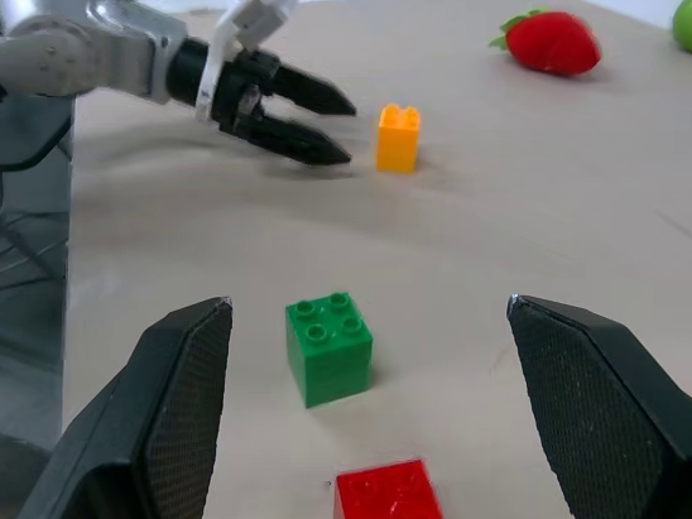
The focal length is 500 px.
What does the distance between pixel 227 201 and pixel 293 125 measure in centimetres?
7.5

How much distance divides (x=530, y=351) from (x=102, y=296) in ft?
0.82

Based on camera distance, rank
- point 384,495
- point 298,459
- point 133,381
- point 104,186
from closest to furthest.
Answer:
point 133,381 → point 384,495 → point 298,459 → point 104,186

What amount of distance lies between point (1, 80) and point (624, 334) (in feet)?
1.28

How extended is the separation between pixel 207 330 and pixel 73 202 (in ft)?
1.02

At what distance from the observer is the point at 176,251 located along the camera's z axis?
31.1 cm

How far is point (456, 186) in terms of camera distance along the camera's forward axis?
38.5cm

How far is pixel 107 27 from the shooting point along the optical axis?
329 millimetres

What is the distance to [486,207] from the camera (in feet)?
1.20

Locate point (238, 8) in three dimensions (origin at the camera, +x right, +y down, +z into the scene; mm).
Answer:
(-72, -168, 329)

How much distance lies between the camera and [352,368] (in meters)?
0.23

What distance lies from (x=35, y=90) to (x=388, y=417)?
0.32m

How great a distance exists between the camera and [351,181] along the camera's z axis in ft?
1.25

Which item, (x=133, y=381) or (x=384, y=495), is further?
(x=384, y=495)

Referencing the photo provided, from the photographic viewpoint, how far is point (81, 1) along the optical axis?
0.33 m

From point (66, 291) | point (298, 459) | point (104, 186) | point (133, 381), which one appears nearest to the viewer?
point (133, 381)

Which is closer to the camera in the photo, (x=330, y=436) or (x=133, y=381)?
(x=133, y=381)

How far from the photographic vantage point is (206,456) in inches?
3.17

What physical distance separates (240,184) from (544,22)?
1.291 ft

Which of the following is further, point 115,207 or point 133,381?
point 115,207

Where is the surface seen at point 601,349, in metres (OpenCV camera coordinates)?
(0.037, 0.013, 0.075)

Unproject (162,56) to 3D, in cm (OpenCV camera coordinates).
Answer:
(-13.2, -14.6, 35.1)

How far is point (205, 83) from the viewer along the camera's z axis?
1.140ft
